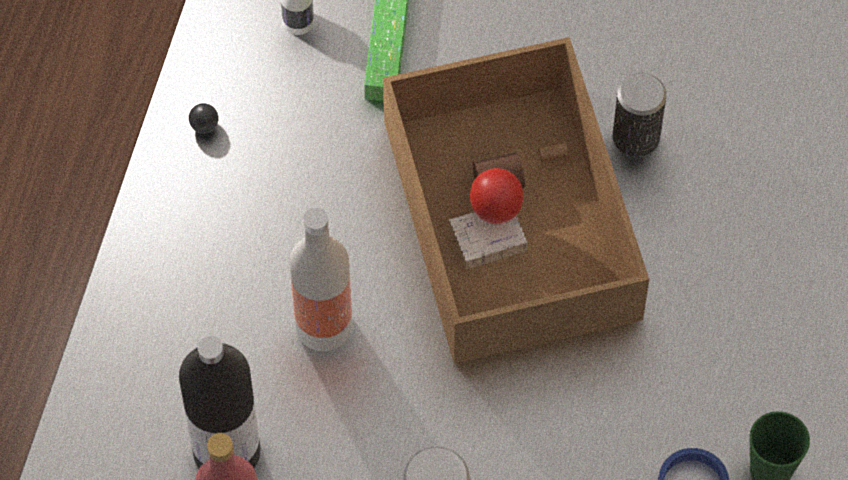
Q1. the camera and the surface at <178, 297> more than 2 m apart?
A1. yes

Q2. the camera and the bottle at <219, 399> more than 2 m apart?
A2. yes

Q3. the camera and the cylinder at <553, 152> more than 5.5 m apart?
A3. no

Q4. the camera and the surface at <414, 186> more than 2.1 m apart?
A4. yes

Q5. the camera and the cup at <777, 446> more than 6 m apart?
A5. no

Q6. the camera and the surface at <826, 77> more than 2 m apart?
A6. yes

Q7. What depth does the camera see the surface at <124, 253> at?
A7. Somewhere near 3.72 m.

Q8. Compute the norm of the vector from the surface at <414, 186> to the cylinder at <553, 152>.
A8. Close to 0.24 m.

